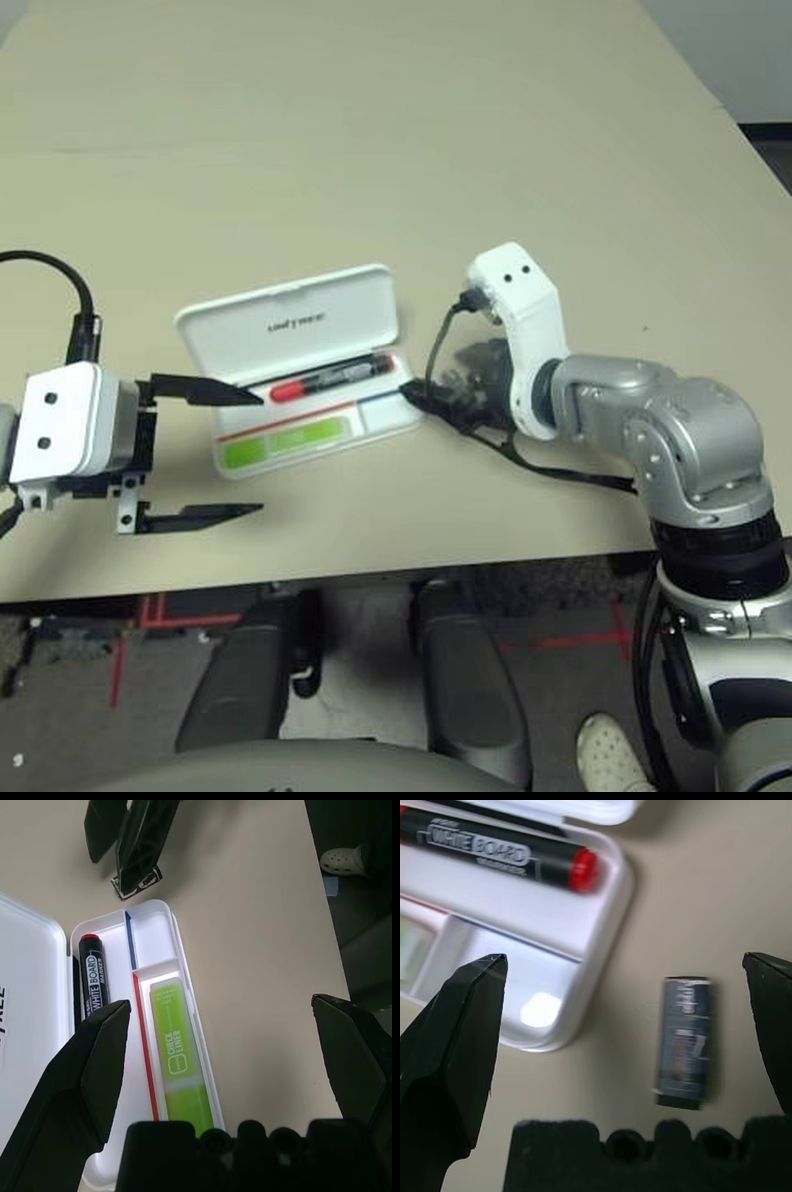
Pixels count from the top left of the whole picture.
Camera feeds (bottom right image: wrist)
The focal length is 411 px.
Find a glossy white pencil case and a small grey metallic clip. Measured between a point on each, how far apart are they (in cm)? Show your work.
Glossy white pencil case: at (611, 920), depth ~ 15.8 cm
Small grey metallic clip: at (687, 1040), depth ~ 13.4 cm
Gap across the image ~ 4.7 cm
Depth gap = 15.8 - 13.4 = 2.4 cm
Distance = sqrt(gap across the image**2 + depth gap**2) = sqrt(4.7**2 + 2.4**2) = 5.3 cm
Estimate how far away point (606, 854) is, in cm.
16.2
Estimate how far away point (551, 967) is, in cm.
15.9
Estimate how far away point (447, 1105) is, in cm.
7.9
